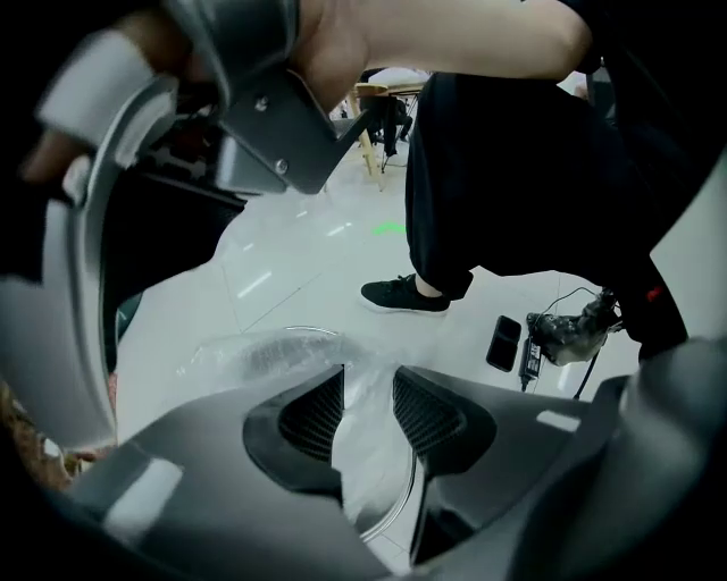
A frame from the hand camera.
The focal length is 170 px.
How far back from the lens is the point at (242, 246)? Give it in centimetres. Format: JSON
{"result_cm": 94.7}
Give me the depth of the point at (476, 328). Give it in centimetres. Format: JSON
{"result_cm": 46.0}
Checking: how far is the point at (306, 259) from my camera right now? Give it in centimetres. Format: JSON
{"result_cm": 76.4}
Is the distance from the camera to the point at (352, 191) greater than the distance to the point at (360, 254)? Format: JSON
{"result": true}
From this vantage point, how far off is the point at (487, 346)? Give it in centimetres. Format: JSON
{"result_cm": 42.0}
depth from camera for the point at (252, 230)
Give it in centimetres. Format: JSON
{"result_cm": 107.2}
